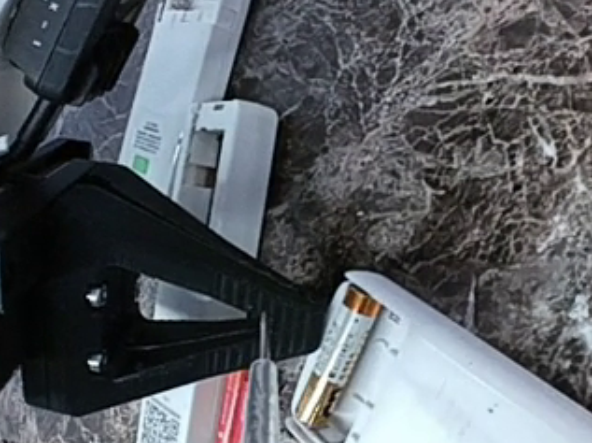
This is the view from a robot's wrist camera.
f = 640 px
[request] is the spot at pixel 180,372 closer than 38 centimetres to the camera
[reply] Yes.
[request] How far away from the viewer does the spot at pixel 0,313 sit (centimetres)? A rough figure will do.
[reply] Maybe 13 centimetres.
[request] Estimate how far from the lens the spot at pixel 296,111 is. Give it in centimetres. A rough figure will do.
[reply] Depth: 22 centimetres.
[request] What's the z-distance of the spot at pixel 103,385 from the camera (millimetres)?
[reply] The depth is 171 millimetres.
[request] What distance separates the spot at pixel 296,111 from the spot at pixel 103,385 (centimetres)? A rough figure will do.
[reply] Around 11 centimetres, point to point.
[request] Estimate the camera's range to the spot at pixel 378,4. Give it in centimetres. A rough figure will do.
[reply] It's 20 centimetres away.
